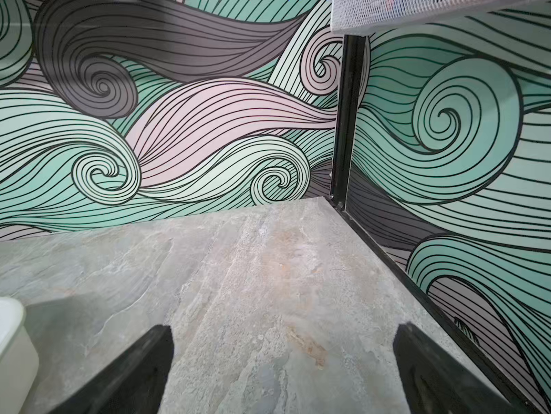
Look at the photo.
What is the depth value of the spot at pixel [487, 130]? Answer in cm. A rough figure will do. 23
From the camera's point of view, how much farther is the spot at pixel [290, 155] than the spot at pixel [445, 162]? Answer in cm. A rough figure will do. 24
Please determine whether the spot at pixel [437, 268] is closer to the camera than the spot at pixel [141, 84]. Yes
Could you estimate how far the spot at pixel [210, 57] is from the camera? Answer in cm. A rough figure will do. 41
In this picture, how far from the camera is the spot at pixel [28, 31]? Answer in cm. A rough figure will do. 34
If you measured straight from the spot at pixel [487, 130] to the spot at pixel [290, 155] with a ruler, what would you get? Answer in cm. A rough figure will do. 35
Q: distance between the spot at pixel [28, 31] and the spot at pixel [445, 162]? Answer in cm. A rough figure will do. 61
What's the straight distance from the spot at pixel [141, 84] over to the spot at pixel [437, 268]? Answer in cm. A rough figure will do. 55
